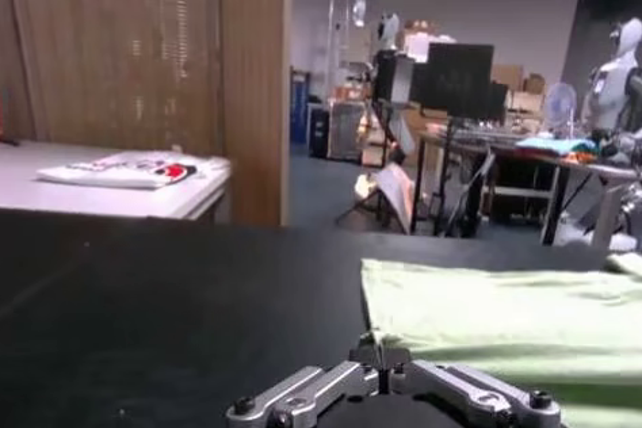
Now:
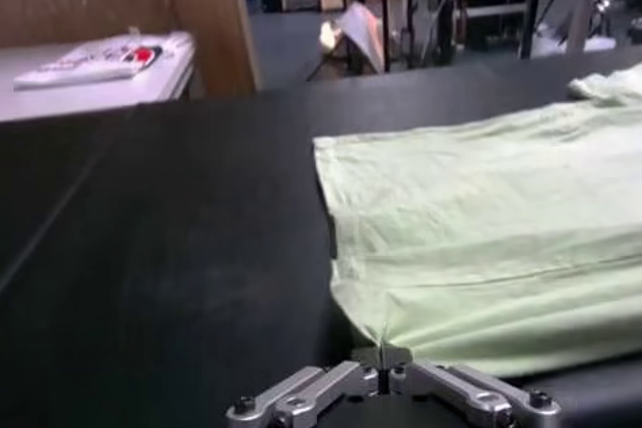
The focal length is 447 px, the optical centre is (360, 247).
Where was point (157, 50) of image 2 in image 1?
[191, 170]
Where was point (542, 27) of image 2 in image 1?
[564, 215]
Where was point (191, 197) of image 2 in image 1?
[151, 342]
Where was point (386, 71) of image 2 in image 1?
[413, 228]
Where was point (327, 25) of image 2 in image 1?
[363, 177]
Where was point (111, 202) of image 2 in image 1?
[51, 328]
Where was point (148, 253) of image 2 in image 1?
[51, 421]
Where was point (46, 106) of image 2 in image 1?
[55, 200]
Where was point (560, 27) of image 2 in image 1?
[582, 218]
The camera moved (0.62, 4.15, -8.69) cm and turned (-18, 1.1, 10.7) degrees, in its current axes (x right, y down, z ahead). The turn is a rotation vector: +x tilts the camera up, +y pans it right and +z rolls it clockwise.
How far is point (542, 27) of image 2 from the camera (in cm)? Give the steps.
In image 1: (564, 215)
Lens distortion: small
With the camera's turn undone = (564, 215) rotated by (18, -1.1, -10.7) degrees = (548, 26)
Disparity in x = 548 − 542 = 6 px, too small to triangulate
Depth ≈ 311.3 cm
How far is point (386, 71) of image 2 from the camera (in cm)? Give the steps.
In image 1: (413, 228)
Lens distortion: small
With the camera's turn undone = (413, 228) rotated by (18, -1.1, -10.7) degrees = (389, 72)
Disparity in x = 389 − 386 = 3 px, too small to triangulate
Depth ≈ 328.5 cm
